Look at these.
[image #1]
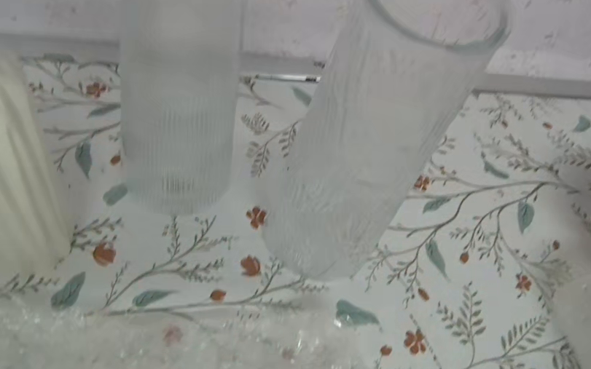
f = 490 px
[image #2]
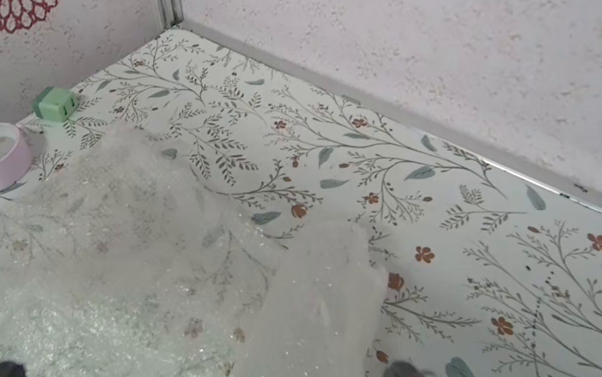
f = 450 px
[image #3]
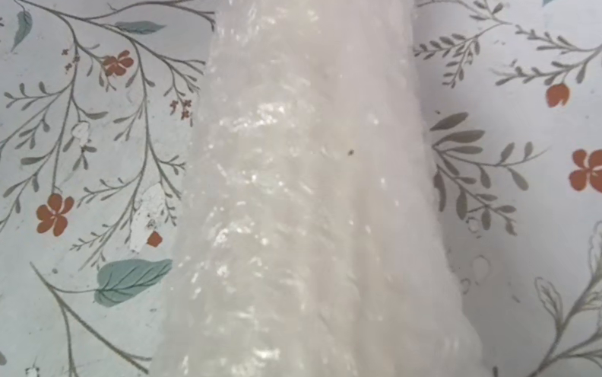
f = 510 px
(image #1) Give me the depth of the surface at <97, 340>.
11.7 inches
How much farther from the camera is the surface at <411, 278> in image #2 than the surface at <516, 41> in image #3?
9.1 inches
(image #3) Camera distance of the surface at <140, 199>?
8.3 inches
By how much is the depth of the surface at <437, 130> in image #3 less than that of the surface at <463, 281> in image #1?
7.3 inches
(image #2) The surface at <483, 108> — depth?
21.9 inches
